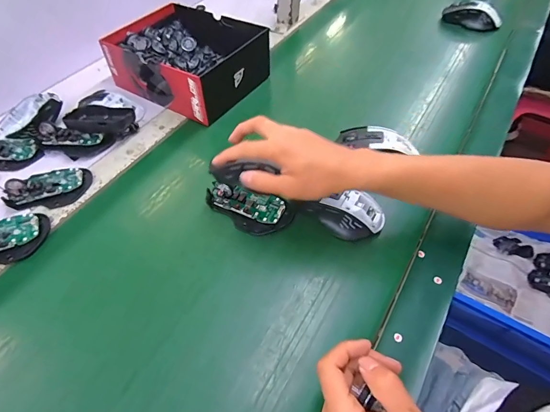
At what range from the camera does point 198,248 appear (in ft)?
1.546

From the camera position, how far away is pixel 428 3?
1.070 meters

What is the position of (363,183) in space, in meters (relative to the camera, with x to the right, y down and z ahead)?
(0.088, -0.023, 0.356)

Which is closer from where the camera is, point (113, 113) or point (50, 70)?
point (113, 113)

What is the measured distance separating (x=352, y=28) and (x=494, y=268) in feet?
2.669

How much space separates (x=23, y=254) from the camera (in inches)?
15.91

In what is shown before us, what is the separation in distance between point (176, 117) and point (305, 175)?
330 millimetres

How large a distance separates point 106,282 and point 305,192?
27.5 centimetres

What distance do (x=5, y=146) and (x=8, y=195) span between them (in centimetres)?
11.5

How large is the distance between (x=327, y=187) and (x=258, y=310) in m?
0.179

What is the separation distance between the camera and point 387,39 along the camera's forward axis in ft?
3.550

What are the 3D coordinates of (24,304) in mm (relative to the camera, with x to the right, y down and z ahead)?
(-287, 113, 371)

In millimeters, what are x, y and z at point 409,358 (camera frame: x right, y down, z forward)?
(132, 152, 353)

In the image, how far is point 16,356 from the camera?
0.336 metres

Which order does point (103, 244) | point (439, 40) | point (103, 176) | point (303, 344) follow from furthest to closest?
point (439, 40), point (103, 176), point (103, 244), point (303, 344)

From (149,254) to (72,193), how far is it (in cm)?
14.5

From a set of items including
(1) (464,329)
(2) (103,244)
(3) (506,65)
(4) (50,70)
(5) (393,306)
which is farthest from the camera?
(1) (464,329)

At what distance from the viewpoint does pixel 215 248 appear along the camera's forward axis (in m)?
0.467

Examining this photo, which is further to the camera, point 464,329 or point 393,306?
point 464,329

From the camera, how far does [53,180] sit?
469mm

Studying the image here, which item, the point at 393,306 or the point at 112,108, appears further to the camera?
the point at 112,108

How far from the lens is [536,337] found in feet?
2.718

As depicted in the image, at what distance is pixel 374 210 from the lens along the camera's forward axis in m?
0.445
